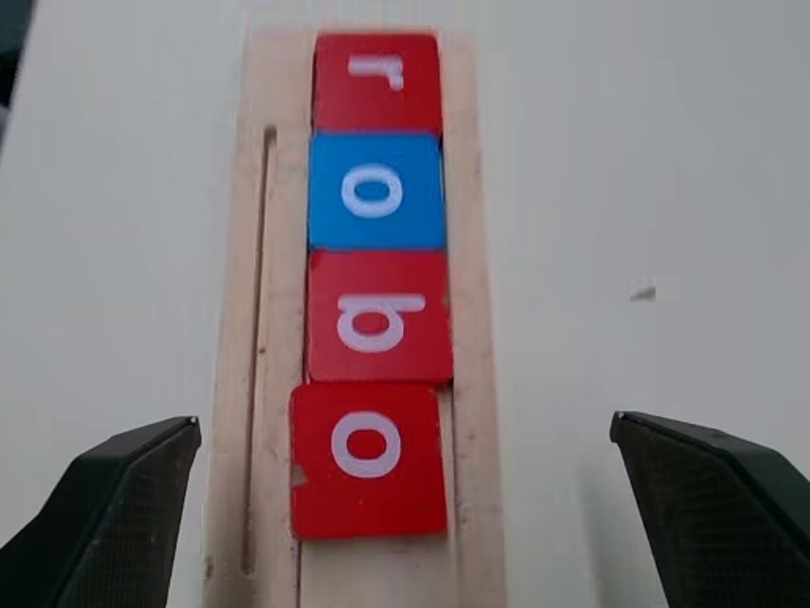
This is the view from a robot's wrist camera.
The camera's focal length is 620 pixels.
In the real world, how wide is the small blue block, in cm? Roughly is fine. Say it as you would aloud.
three centimetres
